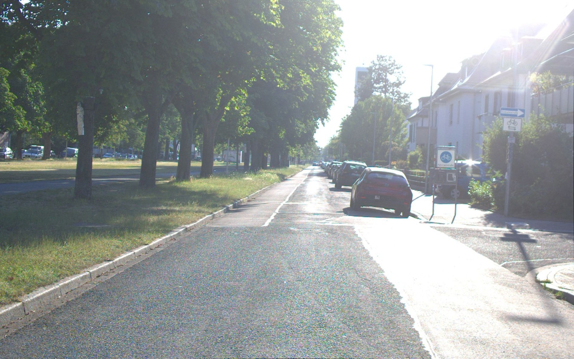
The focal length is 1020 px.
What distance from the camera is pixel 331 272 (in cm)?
1426

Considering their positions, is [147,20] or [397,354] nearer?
[397,354]

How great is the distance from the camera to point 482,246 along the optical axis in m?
20.8

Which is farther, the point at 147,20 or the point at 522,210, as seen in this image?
the point at 522,210

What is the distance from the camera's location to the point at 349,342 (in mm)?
9073

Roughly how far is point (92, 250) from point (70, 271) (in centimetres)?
226

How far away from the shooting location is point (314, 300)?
38.1 ft

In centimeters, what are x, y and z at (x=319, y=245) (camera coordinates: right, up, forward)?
(64, -127, 1884)

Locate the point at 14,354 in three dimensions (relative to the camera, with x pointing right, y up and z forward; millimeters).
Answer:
(-2175, -1426, 8222)

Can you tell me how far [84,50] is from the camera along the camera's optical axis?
2356 cm

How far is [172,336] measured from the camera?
30.3ft

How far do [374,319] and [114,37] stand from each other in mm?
14201

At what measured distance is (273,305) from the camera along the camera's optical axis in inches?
440

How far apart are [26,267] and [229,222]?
1385 centimetres

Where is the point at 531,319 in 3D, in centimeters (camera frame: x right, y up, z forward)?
(265, -154, 1106)

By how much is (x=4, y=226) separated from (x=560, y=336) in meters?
10.7

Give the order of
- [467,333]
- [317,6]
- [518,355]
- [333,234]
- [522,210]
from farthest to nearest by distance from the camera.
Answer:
[317,6], [522,210], [333,234], [467,333], [518,355]

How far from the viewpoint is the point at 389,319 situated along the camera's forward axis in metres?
10.5

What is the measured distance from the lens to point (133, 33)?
76.2ft

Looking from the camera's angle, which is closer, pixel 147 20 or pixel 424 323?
pixel 424 323

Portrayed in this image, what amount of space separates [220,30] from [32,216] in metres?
11.3

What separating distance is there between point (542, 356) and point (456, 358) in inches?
37.7

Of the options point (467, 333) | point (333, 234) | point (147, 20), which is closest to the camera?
point (467, 333)
